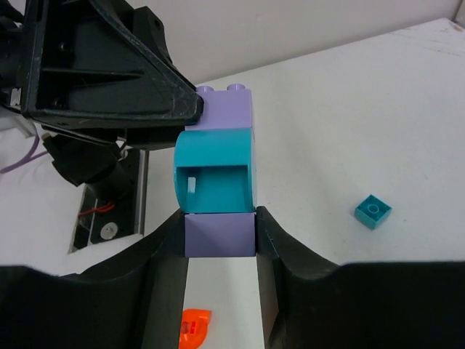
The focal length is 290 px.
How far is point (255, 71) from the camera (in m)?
0.664
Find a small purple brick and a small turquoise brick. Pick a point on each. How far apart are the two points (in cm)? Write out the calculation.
Small purple brick: at (213, 234), depth: about 12.7 cm
Small turquoise brick: at (372, 212), depth: about 36.5 cm
Offset in the image plane: about 18.7 cm
Depth offset = 36.5 - 12.7 = 23.8 cm
Total distance = sqrt(offset in the image plane^2 + depth offset^2) = sqrt(18.7^2 + 23.8^2) = 30.3 cm
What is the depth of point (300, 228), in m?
0.395
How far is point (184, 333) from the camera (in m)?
0.334
